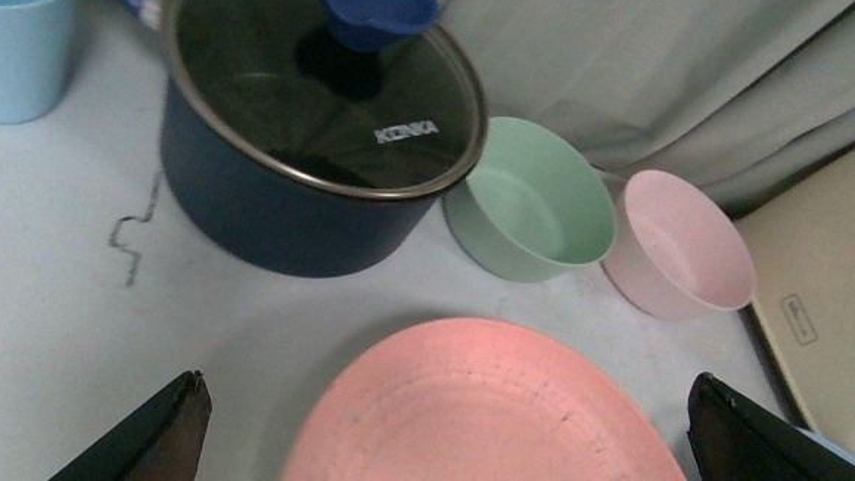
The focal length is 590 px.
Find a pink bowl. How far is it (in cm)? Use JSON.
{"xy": [680, 263], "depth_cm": 47.0}
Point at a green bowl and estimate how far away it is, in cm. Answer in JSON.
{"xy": [532, 214], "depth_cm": 42.5}
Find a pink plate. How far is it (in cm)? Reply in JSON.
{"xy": [469, 462], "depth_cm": 29.2}
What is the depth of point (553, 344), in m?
0.320
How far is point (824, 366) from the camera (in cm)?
41.3
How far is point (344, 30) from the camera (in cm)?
25.4
